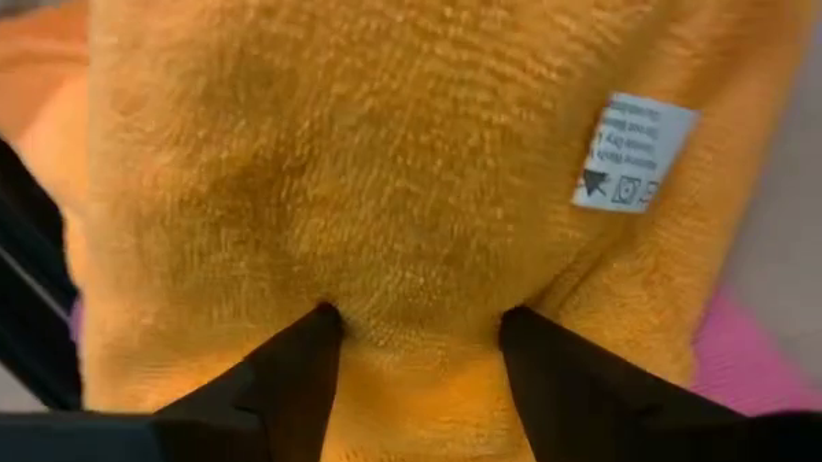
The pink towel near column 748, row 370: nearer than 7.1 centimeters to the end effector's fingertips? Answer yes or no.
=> No
